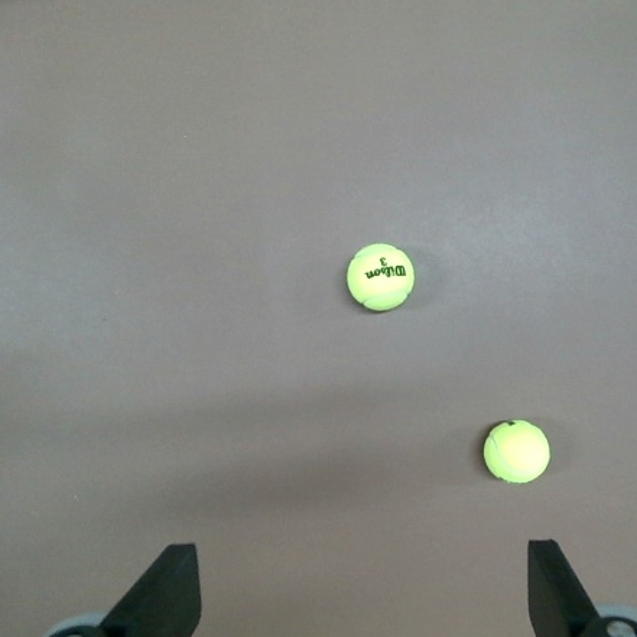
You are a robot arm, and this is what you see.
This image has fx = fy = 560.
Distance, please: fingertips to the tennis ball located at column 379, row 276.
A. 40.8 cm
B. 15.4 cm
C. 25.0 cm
A.
